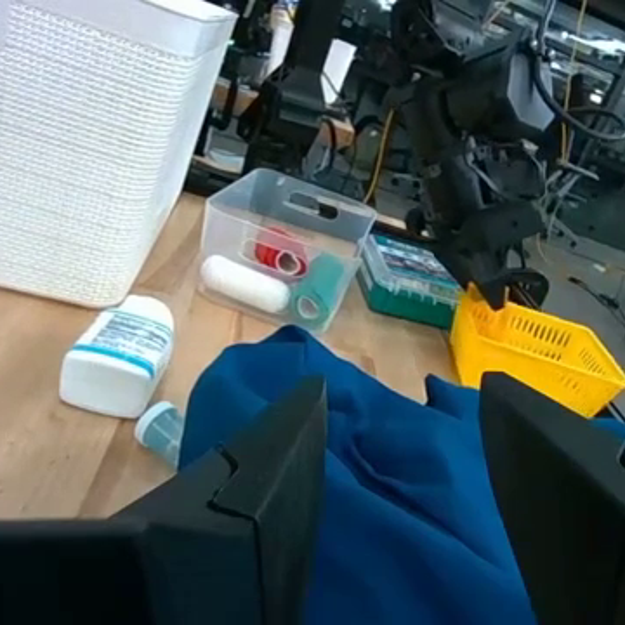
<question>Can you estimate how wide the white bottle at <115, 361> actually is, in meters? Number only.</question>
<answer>0.048</answer>
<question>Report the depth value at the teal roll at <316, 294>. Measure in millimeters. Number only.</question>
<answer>485</answer>
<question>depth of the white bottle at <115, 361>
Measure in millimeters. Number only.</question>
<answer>313</answer>
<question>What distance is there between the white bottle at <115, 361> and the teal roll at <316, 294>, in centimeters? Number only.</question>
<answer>20.4</answer>
